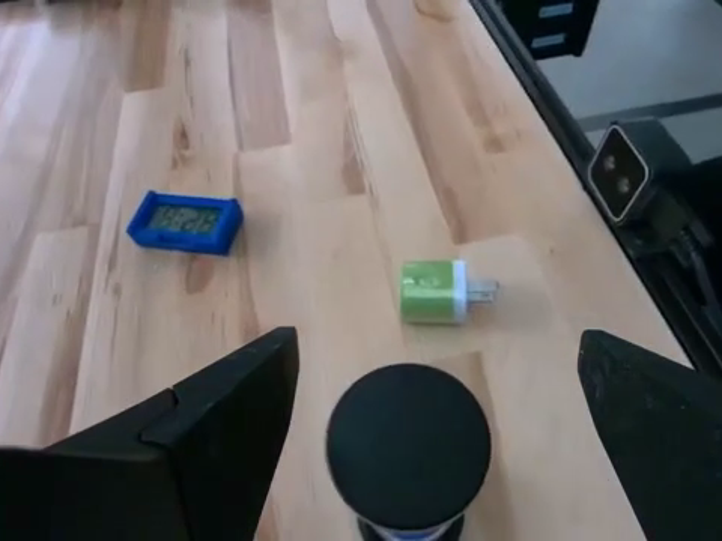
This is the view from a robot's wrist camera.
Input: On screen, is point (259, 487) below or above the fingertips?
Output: below
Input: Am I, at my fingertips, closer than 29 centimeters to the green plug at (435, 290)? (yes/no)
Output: yes
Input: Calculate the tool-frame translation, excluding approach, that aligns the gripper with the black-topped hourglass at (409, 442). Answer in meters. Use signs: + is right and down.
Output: [-0.006, 0.034]
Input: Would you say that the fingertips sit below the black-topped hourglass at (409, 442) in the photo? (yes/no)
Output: no
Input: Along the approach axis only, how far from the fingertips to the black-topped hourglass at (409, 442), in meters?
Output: 0.014
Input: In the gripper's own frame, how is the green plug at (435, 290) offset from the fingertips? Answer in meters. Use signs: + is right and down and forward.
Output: [0.010, 0.036, 0.132]
